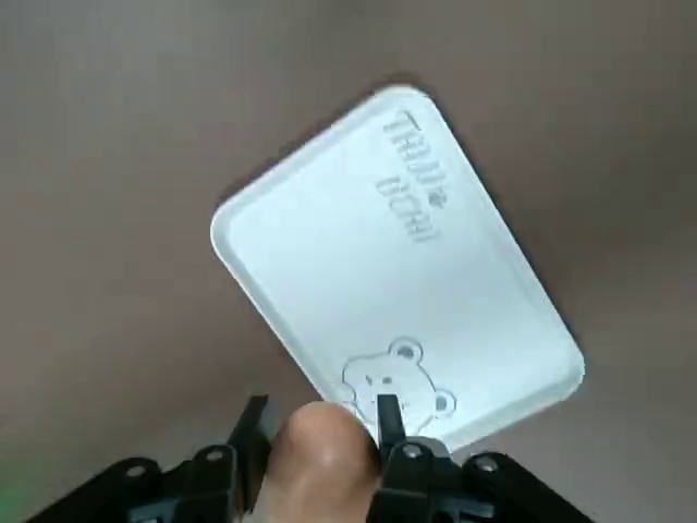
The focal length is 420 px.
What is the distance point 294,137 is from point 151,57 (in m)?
0.14

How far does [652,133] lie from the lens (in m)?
0.33

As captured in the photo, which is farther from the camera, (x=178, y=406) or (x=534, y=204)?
(x=178, y=406)

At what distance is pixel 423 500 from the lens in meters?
0.08

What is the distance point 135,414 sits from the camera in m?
0.44

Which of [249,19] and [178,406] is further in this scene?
[178,406]

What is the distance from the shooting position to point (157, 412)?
437mm

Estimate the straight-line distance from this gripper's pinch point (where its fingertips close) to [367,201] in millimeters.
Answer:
230

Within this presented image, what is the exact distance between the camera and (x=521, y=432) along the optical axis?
0.40 m

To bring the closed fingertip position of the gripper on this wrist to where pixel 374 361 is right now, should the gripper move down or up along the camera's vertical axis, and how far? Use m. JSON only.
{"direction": "down", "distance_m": 0.037}

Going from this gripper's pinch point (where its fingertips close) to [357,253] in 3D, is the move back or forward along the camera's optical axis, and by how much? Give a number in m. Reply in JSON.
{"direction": "forward", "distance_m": 0.215}

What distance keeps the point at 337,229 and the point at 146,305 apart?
7.98 inches

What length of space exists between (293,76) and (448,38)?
0.410 feet

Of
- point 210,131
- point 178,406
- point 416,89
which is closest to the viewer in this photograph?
point 416,89

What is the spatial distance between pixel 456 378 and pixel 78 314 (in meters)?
0.37

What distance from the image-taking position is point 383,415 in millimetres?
131

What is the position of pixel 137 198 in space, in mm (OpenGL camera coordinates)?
(-192, 59, -381)

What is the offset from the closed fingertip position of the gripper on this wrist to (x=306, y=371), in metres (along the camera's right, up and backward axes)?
(-0.033, -0.049, -0.250)

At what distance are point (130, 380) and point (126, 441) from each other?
0.249 ft

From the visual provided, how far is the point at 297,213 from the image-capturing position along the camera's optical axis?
367mm

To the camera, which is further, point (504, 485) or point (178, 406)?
point (178, 406)

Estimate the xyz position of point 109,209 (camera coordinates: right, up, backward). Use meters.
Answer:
(-0.222, 0.049, -0.386)

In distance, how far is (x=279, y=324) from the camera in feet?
1.30

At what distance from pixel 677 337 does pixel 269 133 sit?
39.3cm

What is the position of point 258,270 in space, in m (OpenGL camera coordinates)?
(-0.083, -0.007, -0.384)

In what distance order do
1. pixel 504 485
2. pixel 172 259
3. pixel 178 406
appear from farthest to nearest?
pixel 178 406
pixel 172 259
pixel 504 485

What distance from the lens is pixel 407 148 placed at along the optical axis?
0.34 metres
